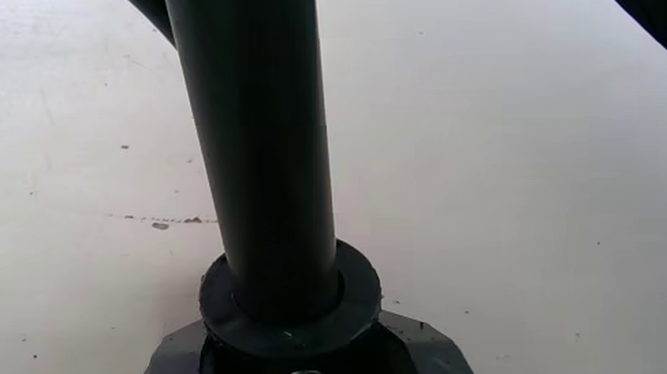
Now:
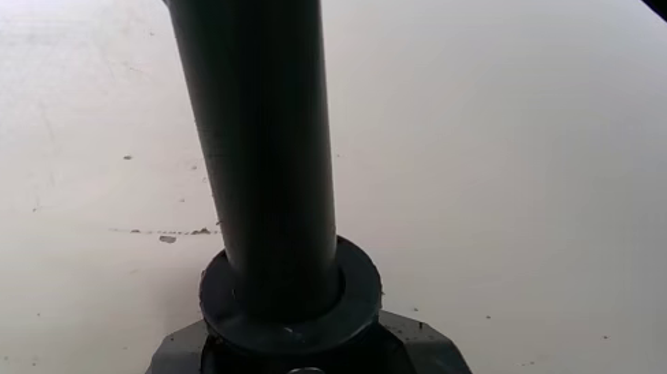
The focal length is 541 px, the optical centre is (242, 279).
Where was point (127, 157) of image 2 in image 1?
[125, 147]
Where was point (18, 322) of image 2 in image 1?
[10, 301]
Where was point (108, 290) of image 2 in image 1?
[101, 273]
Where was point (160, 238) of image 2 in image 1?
[153, 224]
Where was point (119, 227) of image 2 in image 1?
[114, 213]
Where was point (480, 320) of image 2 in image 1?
[463, 315]
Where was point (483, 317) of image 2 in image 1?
[465, 313]
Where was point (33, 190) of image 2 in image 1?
[30, 175]
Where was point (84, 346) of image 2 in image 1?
[74, 326]
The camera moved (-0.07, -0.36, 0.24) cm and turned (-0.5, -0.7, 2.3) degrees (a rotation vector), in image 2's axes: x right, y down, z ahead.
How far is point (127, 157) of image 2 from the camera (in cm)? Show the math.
Same point in image 1: (125, 147)
Lens distortion: small
Without the rotation = (125, 147) rotated by (0.5, 0.7, -2.3) degrees = (126, 147)
Disparity in y = 147 - 157 = -10 px
Pixels from centre = 147 - 279 = -132 px
Depth = (focal length * move down - pixels from centre * move ahead) / disparity = (541 * (-0.36) - (-132) * 0.24) / (-10) = (-194.76 - (-31.68)) / (-10) = -163.08 / (-10) = 16.3 cm
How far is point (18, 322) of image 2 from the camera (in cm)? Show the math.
Same point in image 1: (10, 301)
Lens distortion: small
Without the rotation = (10, 301) rotated by (0.5, 0.7, -2.3) degrees = (19, 305)
Disparity in y = 305 - 322 = -17 px
Pixels from centre = 305 - 279 = 26 px
Depth = (focal length * move down - pixels from centre * move ahead) / disparity = (541 * (-0.36) - 26 * 0.24) / (-17) = (-194.76 - 6.24) / (-17) = -201 / (-17) = 11.8 cm
